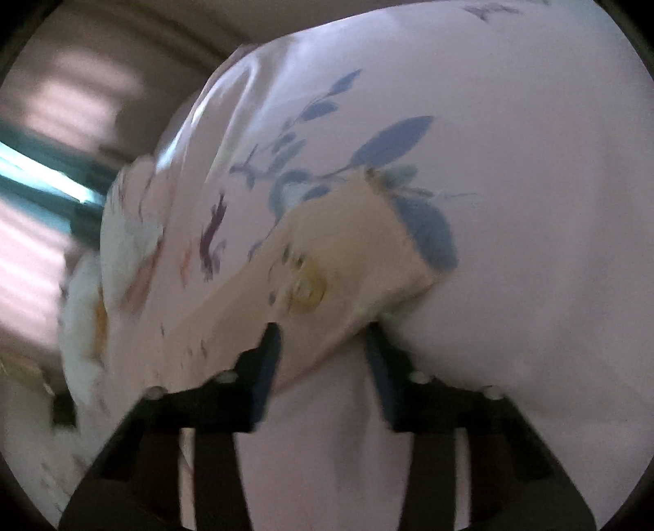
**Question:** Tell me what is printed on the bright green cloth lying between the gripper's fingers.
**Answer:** The cloth is beige, with a yellowish animal-like print.

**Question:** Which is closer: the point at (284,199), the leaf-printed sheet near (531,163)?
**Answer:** the leaf-printed sheet near (531,163)

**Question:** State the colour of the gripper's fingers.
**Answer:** The gripper's fingers are black.

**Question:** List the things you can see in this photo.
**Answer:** A pale sheet with a leaf print, a small printed cloth, curtains, some whitish fabric at the left and a two-fingered gripper are in view.

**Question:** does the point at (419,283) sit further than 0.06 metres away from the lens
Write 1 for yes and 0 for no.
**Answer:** 1

